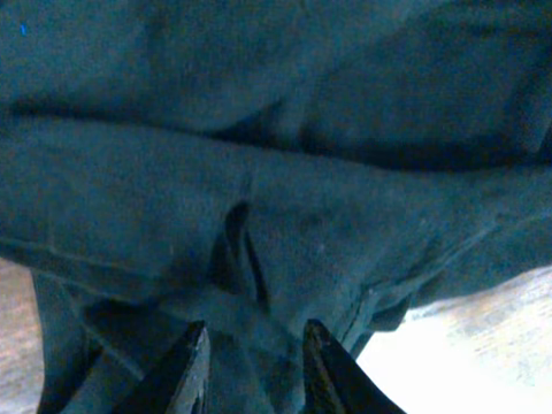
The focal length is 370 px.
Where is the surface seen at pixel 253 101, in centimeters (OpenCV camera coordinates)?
(-0.8, -3.4, 12.2)

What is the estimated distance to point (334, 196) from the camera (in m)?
0.129

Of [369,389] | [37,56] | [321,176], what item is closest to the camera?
[369,389]

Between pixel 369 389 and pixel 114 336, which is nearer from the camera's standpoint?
pixel 369 389

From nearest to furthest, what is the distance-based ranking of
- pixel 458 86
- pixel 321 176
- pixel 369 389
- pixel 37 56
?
pixel 369 389, pixel 37 56, pixel 321 176, pixel 458 86

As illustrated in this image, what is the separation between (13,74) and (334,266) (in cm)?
11.3

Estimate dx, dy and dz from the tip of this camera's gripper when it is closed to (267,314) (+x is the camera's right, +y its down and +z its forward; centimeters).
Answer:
(0.2, 0.3, 3.4)

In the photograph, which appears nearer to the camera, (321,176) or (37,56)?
(37,56)

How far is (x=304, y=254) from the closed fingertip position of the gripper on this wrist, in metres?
0.040

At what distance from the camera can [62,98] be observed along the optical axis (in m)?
0.107

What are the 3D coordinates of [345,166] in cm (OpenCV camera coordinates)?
(2.4, -1.4, 13.0)

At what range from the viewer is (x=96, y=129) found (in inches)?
4.24

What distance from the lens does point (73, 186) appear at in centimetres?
10.8

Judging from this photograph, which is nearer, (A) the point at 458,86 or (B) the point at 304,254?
(B) the point at 304,254

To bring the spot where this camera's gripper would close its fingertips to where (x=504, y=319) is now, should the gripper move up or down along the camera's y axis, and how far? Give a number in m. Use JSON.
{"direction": "down", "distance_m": 0.020}

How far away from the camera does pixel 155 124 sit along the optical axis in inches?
4.58

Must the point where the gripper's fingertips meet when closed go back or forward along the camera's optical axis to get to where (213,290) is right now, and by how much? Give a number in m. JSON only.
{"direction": "forward", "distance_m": 0.029}

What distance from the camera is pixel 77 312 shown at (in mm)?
115

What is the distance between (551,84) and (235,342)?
179mm

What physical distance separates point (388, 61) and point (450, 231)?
7.1 cm

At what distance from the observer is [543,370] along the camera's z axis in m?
0.197

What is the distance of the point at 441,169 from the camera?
16.0cm

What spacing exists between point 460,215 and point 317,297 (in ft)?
0.205

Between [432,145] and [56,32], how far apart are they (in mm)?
143

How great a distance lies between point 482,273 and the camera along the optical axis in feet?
0.538

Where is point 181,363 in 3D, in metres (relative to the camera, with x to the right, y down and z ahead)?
(-0.018, 0.030, 0.069)
